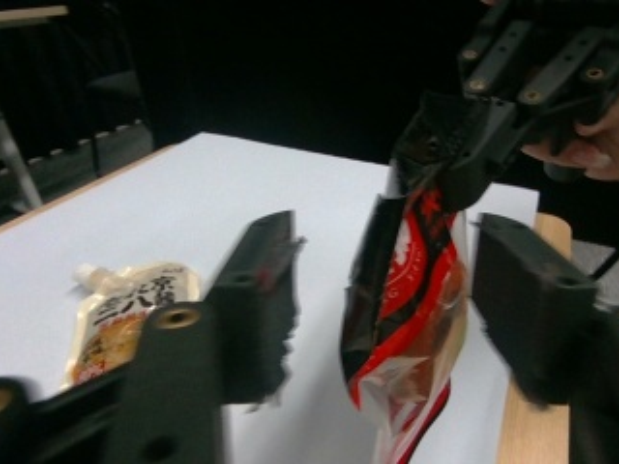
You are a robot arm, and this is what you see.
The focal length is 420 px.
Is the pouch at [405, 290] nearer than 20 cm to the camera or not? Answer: Yes.
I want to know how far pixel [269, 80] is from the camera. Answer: 133.2 cm.
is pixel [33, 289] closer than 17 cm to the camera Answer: No.
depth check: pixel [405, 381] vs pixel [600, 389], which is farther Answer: Pixel [405, 381].
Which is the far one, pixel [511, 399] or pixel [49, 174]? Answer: Pixel [49, 174].
